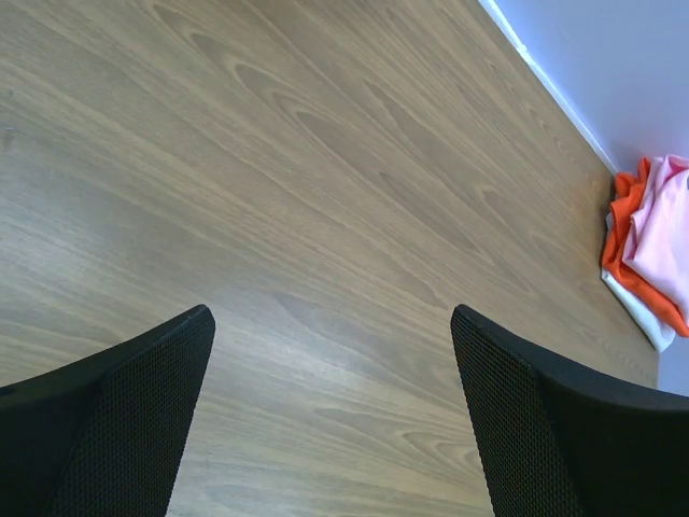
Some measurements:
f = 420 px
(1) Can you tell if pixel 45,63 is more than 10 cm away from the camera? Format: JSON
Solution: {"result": true}
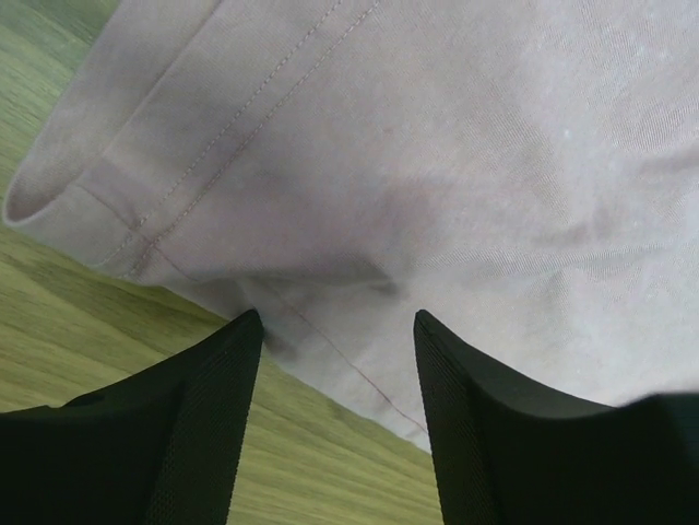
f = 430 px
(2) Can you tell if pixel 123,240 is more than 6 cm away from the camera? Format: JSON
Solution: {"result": true}
